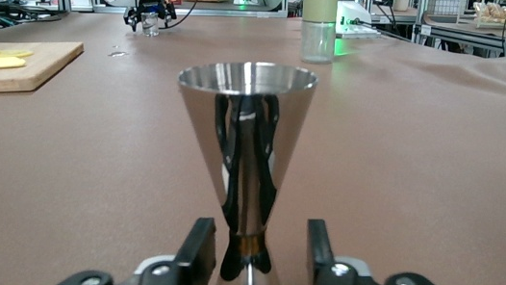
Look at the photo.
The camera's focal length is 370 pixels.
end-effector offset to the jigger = 0 mm to the left, 64 mm up and 51 mm back
